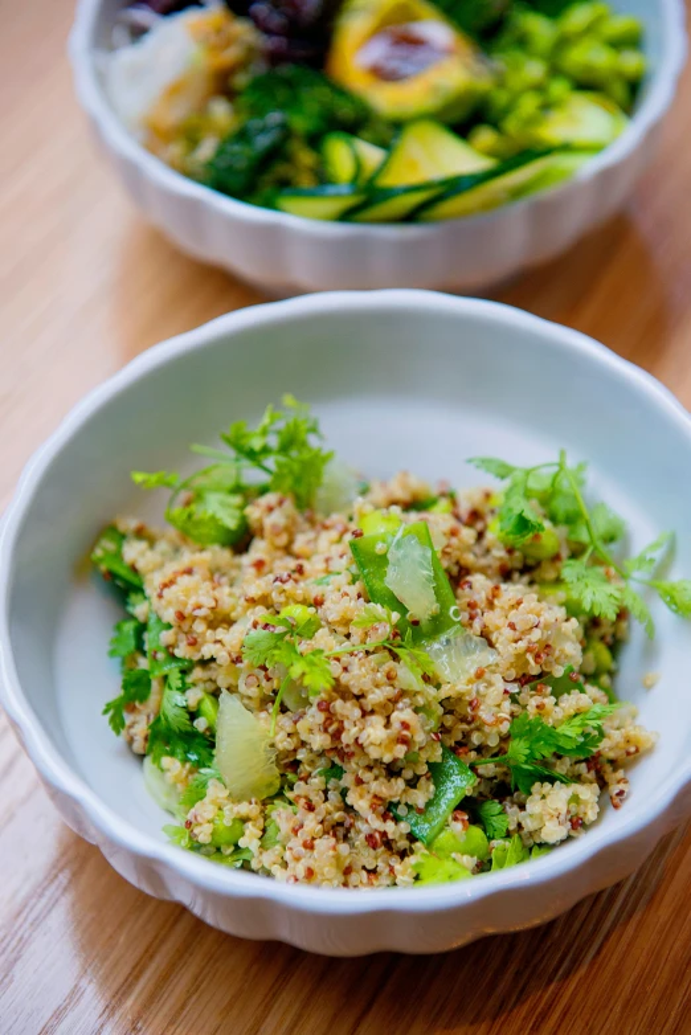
### Measure how far the cilantro leaf at (550, 744) and the green vegetable piece at (385, 596) are from each other.
[A] 3.1 cm
[B] 4.7 cm
[C] 10.4 cm
[D] 7.0 cm
[B] 4.7 cm

### Measure how far the leafy green at (238, 473) and the spot at pixel (321, 684) are from each other.
[A] 1.9 cm
[B] 3.7 cm
[C] 7.5 cm
[D] 0.9 cm
[C] 7.5 cm

### Measure how far the spot at pixel (12, 35) and the spot at pixel (126, 289) are from each other.
[A] 18.4 cm
[B] 28.5 cm
[C] 44.2 cm
[D] 11.9 cm
[D] 11.9 cm

### Which of these two is further from the camera: the cilantro leaf at (550, 744), the leafy green at (238, 473)?
[A] the leafy green
[B] the cilantro leaf
[A] the leafy green

### Pick the nearer of the green vegetable piece at (385, 596) and the spot at pixel (12, 35).
[A] the spot at pixel (12, 35)
[B] the green vegetable piece at (385, 596)
[B] the green vegetable piece at (385, 596)

### Which is the more faraway one, the spot at pixel (126, 289) or the spot at pixel (321, 684)?
[A] the spot at pixel (126, 289)
[B] the spot at pixel (321, 684)
[A] the spot at pixel (126, 289)

### What's the depth to the spot at pixel (495, 841)?
[A] 31.7 cm
[B] 69.2 cm
[A] 31.7 cm

